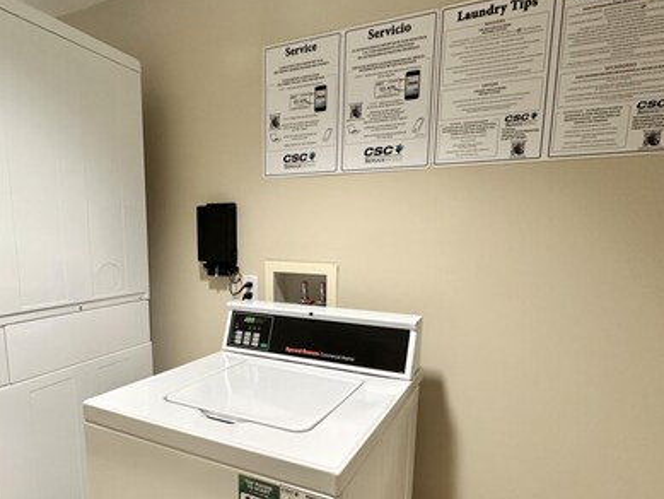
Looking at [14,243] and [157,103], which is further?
[157,103]

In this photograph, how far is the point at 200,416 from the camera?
36.4 inches

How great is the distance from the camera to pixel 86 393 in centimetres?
148

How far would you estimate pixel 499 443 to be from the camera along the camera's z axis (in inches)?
58.2

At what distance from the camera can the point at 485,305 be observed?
4.92 feet

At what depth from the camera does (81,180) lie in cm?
151

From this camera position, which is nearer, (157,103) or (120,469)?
(120,469)

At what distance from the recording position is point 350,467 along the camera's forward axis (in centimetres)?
79

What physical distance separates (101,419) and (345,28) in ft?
4.73

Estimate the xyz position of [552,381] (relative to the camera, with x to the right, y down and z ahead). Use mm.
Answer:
(675, 423, 1426)

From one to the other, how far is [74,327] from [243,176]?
0.86m

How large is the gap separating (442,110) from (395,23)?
0.32 meters

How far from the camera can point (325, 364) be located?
4.36ft

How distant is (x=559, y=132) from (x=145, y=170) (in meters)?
1.63

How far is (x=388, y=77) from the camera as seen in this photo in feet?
5.23

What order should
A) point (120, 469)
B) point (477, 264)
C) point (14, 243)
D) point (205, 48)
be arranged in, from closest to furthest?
point (120, 469)
point (14, 243)
point (477, 264)
point (205, 48)

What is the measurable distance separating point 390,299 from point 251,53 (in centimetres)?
106

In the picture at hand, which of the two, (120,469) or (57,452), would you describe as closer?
(120,469)

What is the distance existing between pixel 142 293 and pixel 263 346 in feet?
2.23

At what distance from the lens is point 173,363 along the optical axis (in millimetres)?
1985

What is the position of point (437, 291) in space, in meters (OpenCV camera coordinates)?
(0.35, 0.15, 1.55)

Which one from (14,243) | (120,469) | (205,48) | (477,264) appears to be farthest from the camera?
(205,48)

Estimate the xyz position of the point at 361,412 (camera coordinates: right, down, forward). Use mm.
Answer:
(63, 383, 1007)
